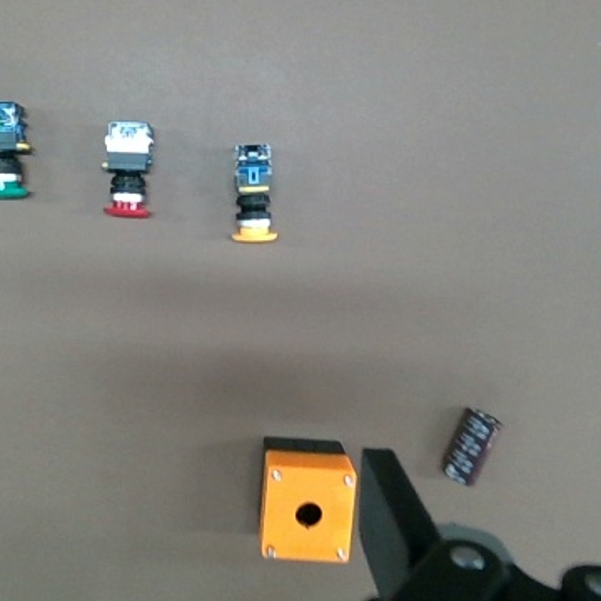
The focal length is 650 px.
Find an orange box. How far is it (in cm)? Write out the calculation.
Location: (309, 476)
Edges: (305, 559), (311, 440)
Apparent size = √((311 − 305)² + (559 − 440)²) = 119 px
True size ≈ 9.5 cm
Depth = focal length × true size / apparent size = 650 × 9.5 / 119 = 51.9 cm
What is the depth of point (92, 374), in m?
0.579
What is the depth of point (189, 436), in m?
0.584
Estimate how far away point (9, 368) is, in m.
0.578
